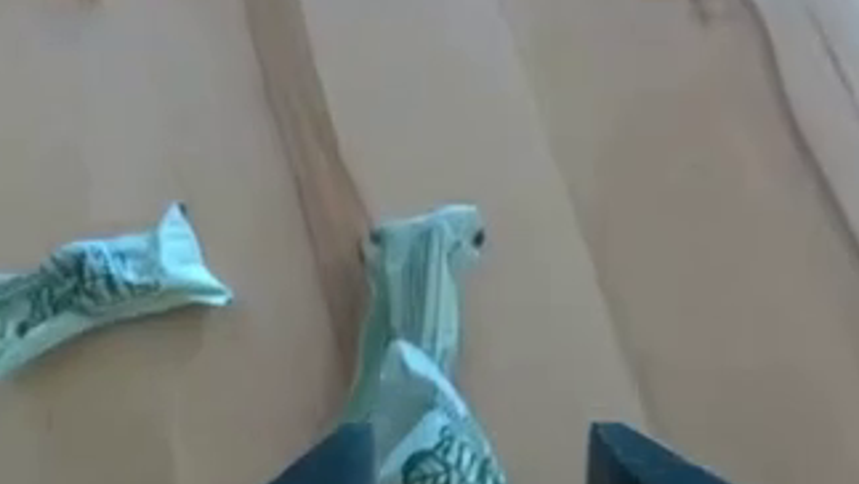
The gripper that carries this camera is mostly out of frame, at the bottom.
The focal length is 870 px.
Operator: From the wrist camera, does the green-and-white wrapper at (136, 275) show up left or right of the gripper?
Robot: left
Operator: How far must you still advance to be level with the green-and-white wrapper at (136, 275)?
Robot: roughly 6.1 centimetres
